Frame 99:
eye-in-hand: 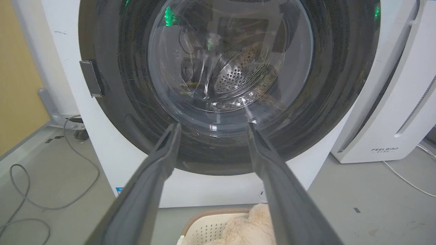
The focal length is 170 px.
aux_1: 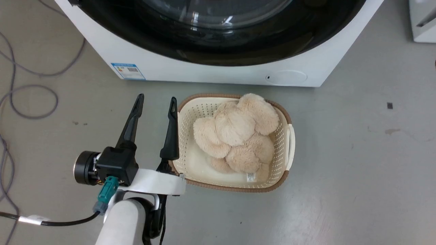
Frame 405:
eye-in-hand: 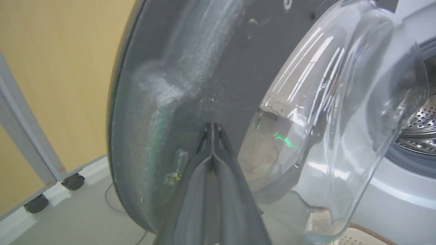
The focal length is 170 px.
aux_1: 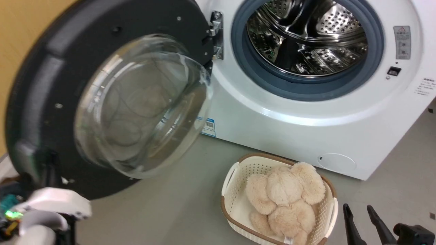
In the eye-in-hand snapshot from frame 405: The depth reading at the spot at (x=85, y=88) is 63.2 cm.
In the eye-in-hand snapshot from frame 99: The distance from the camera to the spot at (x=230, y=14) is 29.8 cm.
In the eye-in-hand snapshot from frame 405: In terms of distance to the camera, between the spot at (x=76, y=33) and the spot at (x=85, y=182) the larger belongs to the spot at (x=85, y=182).
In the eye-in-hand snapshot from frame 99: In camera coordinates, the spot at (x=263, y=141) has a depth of 8.3 cm.
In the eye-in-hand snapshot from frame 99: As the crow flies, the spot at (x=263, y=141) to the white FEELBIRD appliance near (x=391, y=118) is 84.5 cm.
